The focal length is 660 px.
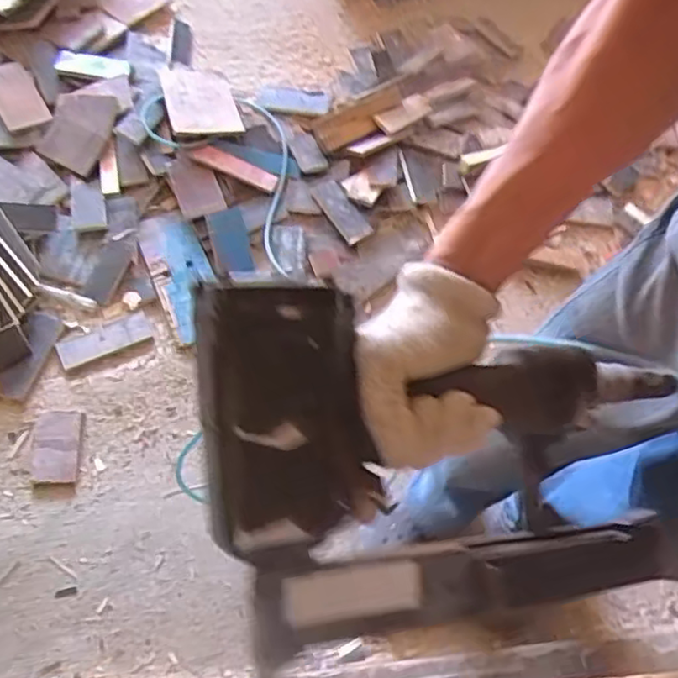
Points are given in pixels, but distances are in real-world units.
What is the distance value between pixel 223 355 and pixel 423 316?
0.409 feet

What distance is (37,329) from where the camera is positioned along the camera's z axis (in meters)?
1.300

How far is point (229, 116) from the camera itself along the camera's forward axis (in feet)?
5.021

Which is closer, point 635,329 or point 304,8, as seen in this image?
point 635,329

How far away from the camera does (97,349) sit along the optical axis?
1.304m

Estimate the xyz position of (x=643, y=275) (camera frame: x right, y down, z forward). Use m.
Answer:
(0.237, -0.050, 0.528)

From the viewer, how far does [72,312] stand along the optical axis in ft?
4.362

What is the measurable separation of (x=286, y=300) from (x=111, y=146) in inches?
48.28

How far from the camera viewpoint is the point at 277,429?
34.0 cm

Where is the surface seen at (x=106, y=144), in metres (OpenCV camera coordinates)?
(-0.507, -0.425, 1.410)

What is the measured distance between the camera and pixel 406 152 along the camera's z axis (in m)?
1.549

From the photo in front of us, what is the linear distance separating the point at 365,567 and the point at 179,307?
3.392ft

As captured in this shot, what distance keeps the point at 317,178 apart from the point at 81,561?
0.940 metres

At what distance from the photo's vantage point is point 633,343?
545 millimetres

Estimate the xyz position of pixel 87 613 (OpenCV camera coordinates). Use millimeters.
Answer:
(-428, 468, 1108)

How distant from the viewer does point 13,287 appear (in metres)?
1.272

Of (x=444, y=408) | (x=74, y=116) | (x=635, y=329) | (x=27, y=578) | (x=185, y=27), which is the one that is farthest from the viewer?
(x=185, y=27)

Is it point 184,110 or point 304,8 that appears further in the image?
point 304,8

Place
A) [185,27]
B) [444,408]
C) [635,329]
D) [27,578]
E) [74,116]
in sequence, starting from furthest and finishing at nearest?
[185,27] → [74,116] → [27,578] → [635,329] → [444,408]

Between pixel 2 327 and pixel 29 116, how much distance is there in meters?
0.517

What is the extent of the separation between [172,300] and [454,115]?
0.848 metres

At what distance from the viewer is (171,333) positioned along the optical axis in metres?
1.337
